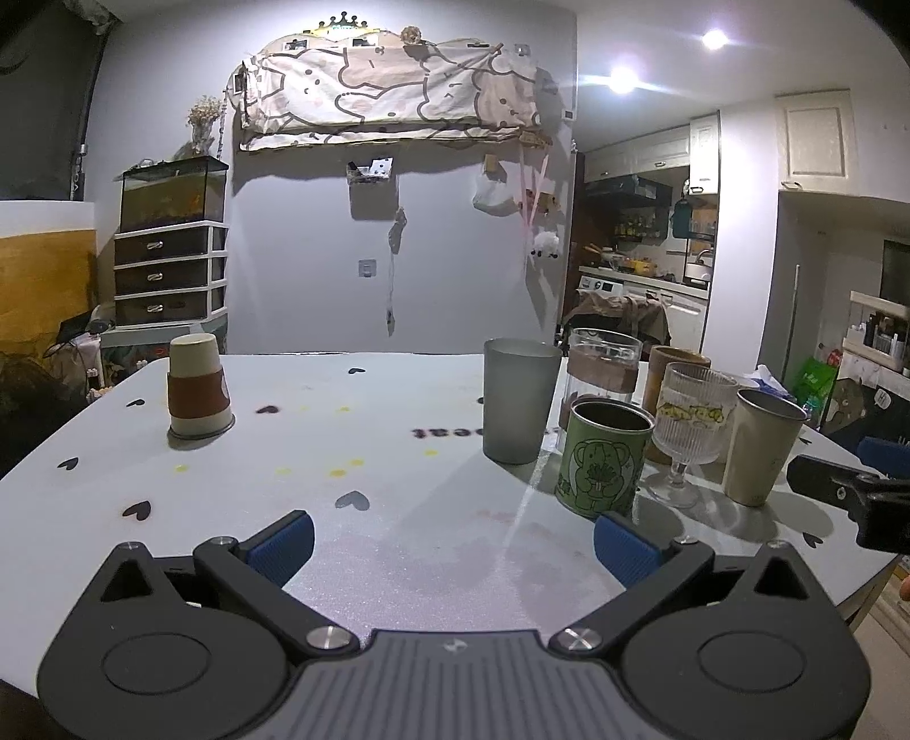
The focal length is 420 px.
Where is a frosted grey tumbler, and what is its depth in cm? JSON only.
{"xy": [519, 368], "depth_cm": 36.8}
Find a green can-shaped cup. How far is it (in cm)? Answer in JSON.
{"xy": [608, 435], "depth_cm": 30.4}
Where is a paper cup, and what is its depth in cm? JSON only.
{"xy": [197, 389], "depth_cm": 39.3}
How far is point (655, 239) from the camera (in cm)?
285.2
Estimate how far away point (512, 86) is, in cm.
103.4
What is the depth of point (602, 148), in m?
2.758
